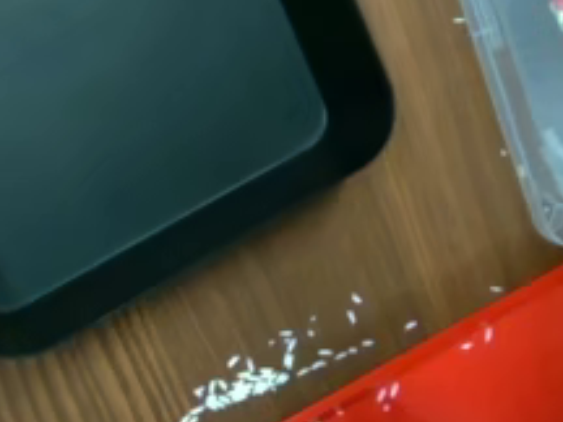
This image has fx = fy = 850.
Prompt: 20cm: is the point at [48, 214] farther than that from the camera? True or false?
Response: true

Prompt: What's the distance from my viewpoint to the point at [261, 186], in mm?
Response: Somewhere near 360mm.

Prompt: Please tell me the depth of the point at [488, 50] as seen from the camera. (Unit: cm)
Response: 40.3cm, roughly.

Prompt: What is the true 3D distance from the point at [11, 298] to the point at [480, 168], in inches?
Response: roughly 8.8in

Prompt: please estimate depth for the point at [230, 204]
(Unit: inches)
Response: About 13.9in.

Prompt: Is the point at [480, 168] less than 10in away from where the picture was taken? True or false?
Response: false

